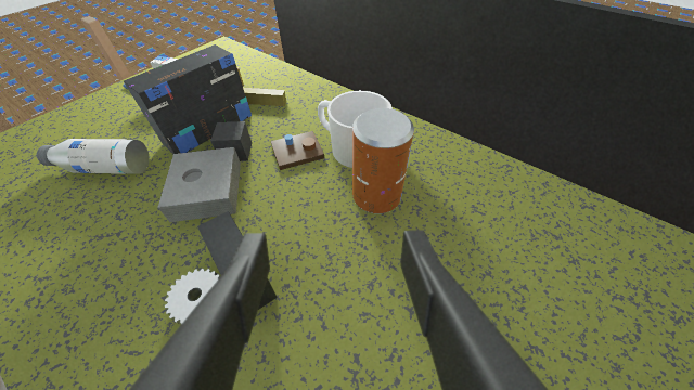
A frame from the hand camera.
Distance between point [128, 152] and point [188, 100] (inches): 4
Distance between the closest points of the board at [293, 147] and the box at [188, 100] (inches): 3
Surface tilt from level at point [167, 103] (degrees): 90
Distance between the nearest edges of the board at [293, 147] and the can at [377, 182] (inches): 3
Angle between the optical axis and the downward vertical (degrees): 40
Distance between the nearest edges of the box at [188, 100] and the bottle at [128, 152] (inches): 1
